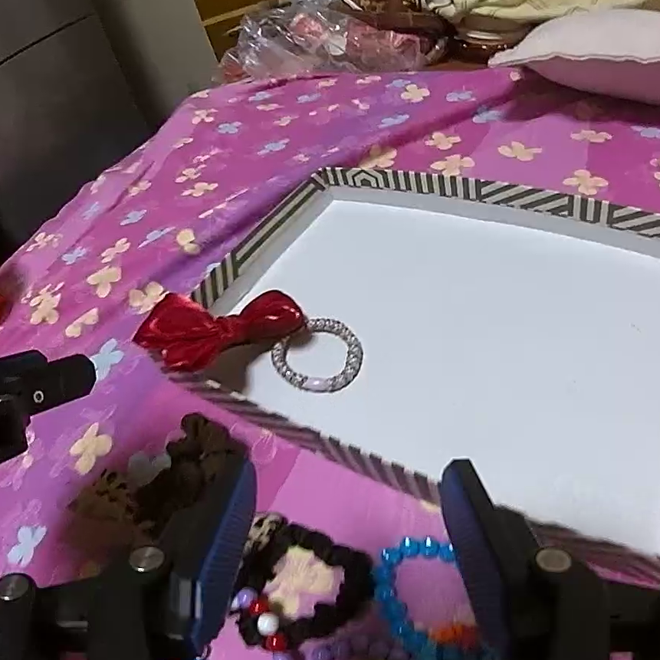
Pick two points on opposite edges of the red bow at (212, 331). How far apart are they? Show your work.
Actual size ~ 10.6 cm
Opposite edges: (135, 333), (300, 329)
Apparent size = sqrt((300 - 135)**2 + (333 - 329)**2) = 165 px
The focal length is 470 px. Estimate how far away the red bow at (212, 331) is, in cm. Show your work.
Depth = focal length * actual size / apparent size = 470 * 10.6 / 165 = 30.2 cm
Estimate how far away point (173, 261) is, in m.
0.41
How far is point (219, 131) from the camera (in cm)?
63.6
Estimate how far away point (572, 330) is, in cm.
25.9
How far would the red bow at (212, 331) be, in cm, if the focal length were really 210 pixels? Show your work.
Depth = focal length * actual size / apparent size = 210 * 10.6 / 165 = 13.5 cm
